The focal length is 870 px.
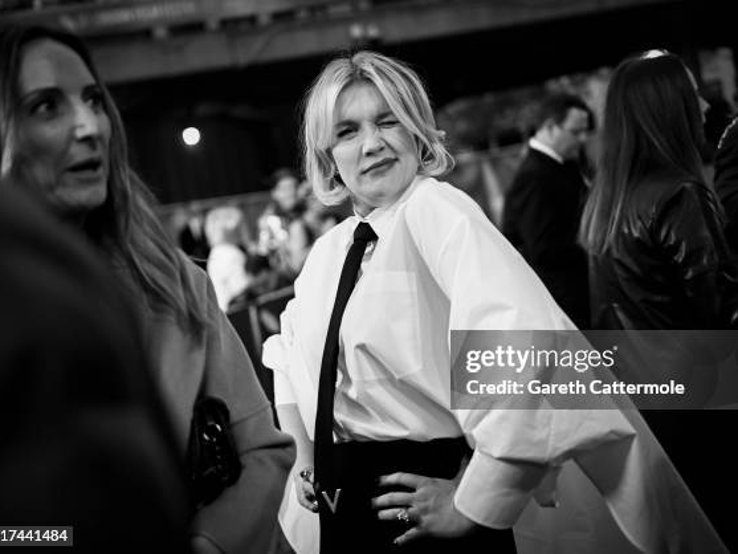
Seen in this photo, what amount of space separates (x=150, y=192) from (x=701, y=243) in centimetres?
130

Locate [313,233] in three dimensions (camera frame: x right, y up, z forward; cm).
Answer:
(-37, 29, 580)

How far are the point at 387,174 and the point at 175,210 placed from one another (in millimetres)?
9801

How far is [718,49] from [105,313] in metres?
4.20

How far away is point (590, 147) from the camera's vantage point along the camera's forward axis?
611cm

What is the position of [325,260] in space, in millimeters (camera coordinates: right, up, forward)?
(-90, 34, 1783)

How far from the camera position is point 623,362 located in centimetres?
224

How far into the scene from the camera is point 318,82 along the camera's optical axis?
1.78 meters

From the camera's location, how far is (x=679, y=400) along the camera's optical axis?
7.02ft

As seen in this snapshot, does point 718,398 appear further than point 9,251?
Yes

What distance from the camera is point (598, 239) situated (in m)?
2.31

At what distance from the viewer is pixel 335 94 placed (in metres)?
1.71

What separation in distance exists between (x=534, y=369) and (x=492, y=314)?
11cm

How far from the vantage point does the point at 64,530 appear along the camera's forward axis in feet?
1.60

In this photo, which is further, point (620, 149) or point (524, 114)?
point (524, 114)

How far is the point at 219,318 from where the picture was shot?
1348 millimetres

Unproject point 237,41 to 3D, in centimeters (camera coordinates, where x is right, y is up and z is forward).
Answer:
(-194, 347, 1284)

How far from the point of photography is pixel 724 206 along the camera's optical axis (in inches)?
93.2

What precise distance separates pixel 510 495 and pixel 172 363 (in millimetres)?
566

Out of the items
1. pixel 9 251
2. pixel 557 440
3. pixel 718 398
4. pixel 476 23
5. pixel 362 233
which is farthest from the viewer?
pixel 476 23

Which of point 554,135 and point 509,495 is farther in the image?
point 554,135

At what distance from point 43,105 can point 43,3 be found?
12401mm

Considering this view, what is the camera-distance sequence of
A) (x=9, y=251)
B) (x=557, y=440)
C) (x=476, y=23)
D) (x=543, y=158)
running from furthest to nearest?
(x=476, y=23) → (x=543, y=158) → (x=557, y=440) → (x=9, y=251)
